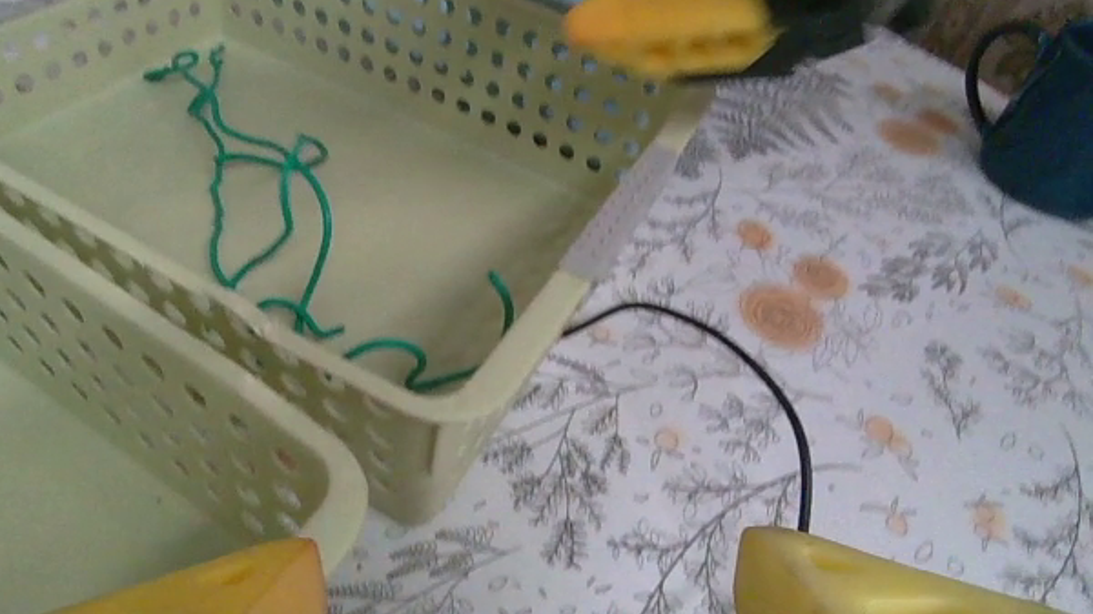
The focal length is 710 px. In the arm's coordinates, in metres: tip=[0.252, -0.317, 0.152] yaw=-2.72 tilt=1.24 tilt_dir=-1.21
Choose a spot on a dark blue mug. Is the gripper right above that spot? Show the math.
Dark blue mug: pixel (1039, 144)
Where the gripper would land: below the image
Error right in the image: about 0.313 m
Error up in the image: about 0.309 m
Image right, in the arm's axes = (cos(yaw), sin(yaw)) = (cos(-2.72), sin(-2.72)) = (-0.912, -0.409)
Image up, in the arm's axes = (-sin(yaw), cos(yaw)) = (0.409, -0.912)
Move = error right * image right + error up * image up = 0.313 * (-0.912, -0.409) + 0.309 * (0.409, -0.912) = (-0.159, -0.410) m
Goal = tip + move = (0.252, -0.317) + (-0.159, -0.410) = (0.093, -0.727) m
Length of the move = sqrt((-0.159)^2 + (-0.410)^2) = 0.440 m
Lined up (within 0.02 m)? 0.440 >= 0.02, so no
